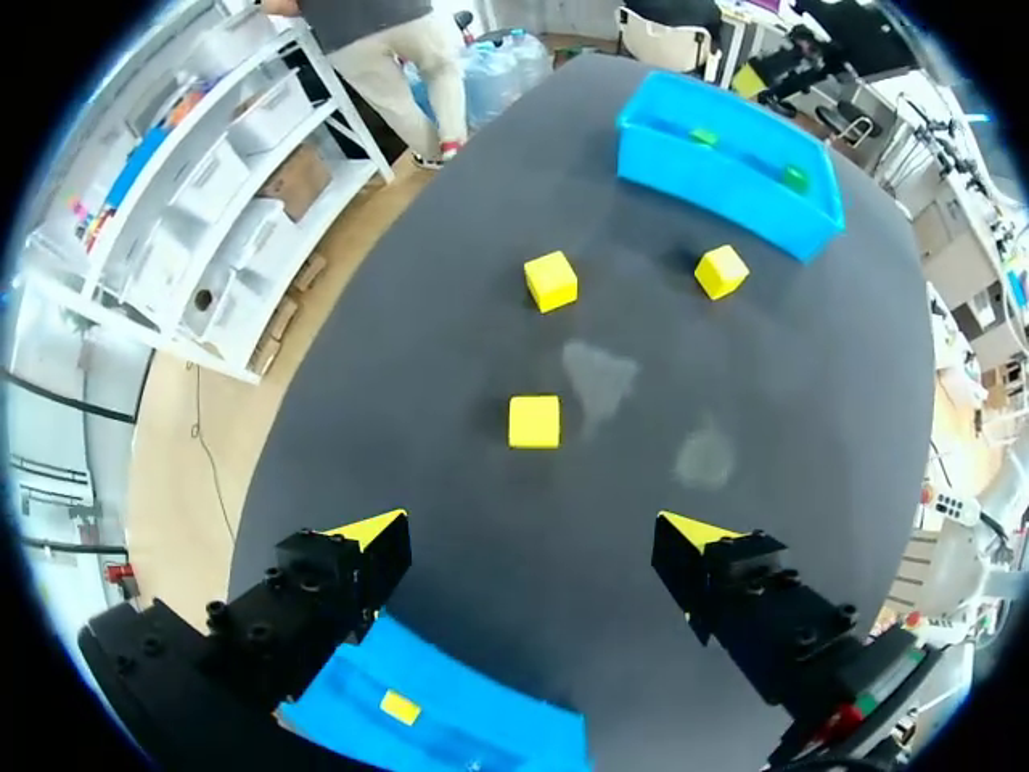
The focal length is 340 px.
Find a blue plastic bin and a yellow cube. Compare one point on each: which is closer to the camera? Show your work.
Blue plastic bin: at (733, 176), depth ~ 20.7 cm
Yellow cube: at (552, 280), depth ~ 23.3 cm
Depths: 20.7 < 23.3
Closer to the camera: blue plastic bin
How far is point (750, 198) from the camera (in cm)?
21.9
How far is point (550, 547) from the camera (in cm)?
22.1
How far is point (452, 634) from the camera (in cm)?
21.0
